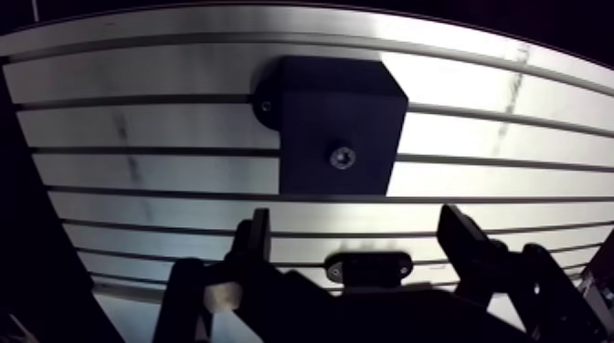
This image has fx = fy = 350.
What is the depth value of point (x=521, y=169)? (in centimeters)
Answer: 31.3 centimeters
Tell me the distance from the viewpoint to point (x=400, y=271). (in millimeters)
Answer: 383 millimeters
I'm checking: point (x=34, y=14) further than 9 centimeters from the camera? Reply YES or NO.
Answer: YES
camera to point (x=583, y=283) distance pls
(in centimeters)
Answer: 45.5 centimeters
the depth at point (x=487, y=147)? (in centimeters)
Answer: 29.6 centimeters
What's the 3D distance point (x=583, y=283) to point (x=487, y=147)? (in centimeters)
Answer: 44.1 centimeters
